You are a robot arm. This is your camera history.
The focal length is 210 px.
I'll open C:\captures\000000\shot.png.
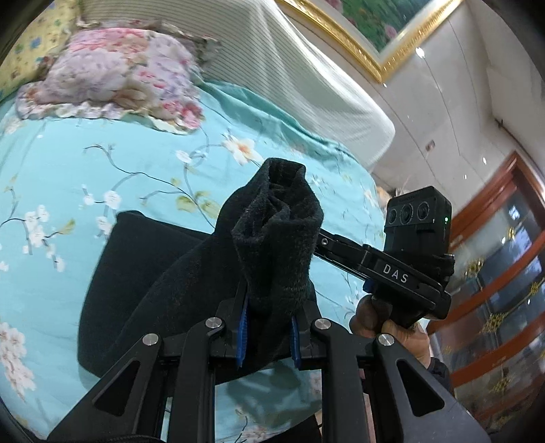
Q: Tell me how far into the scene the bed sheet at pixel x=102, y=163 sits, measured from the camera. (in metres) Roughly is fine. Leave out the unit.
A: 0.23
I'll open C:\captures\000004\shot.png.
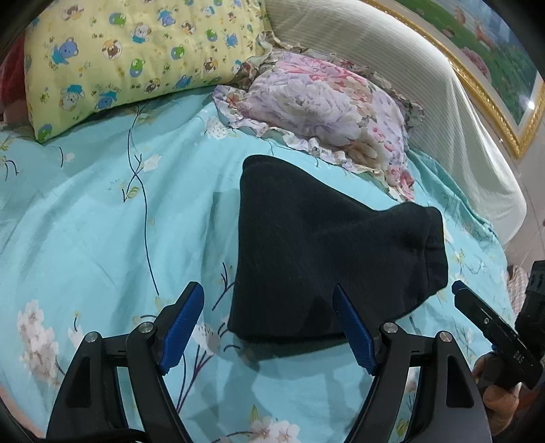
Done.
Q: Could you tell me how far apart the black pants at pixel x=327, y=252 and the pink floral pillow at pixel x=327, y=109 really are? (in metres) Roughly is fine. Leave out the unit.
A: 0.31
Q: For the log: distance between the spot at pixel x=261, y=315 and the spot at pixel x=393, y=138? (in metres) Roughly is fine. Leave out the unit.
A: 0.45
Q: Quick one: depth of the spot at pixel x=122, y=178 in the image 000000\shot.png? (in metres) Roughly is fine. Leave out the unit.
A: 0.25
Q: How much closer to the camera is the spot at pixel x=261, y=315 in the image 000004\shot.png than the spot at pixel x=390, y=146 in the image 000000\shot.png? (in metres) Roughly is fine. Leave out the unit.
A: 1.01
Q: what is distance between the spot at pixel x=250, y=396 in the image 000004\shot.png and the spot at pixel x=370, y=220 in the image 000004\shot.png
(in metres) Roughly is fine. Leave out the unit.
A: 0.18
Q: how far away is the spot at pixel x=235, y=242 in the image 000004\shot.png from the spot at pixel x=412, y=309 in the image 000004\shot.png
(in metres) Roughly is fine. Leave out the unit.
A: 0.20
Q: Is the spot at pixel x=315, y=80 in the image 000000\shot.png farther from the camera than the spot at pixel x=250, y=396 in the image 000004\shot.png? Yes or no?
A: Yes.
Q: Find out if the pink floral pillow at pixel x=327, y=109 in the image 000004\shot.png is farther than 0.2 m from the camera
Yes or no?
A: Yes.
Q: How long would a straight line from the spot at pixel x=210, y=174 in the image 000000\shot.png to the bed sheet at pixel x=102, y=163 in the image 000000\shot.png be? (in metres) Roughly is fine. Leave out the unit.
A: 0.20
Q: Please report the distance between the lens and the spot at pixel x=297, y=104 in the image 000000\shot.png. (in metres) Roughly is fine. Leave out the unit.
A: 0.59
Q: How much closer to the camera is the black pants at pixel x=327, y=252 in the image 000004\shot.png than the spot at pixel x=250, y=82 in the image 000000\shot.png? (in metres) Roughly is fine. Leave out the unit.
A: 0.33
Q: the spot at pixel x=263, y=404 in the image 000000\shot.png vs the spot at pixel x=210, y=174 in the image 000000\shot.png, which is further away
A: spot at pixel x=210, y=174 in the image 000000\shot.png
